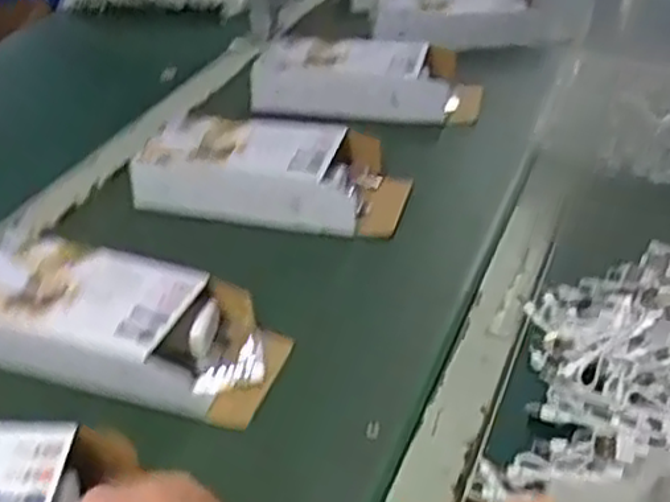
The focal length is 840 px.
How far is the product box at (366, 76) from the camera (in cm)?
97.6
